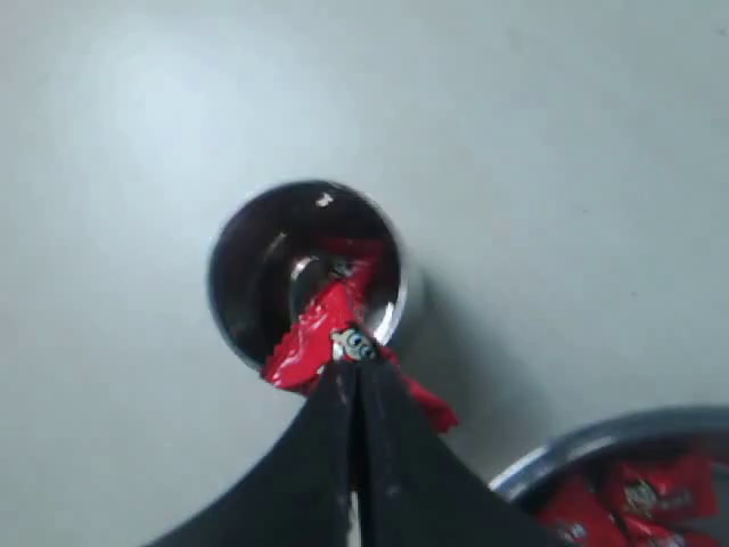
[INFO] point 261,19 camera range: 295mm
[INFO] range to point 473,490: 71mm
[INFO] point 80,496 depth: 257mm
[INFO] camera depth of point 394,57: 278mm
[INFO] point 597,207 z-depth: 247mm
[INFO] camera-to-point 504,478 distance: 194mm
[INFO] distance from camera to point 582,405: 232mm
